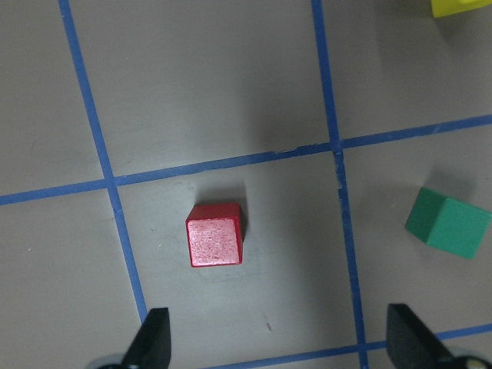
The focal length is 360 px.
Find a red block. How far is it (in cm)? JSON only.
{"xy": [214, 232], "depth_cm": 33.0}
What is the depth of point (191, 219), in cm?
33.2
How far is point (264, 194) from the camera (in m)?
0.38
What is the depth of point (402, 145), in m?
0.36
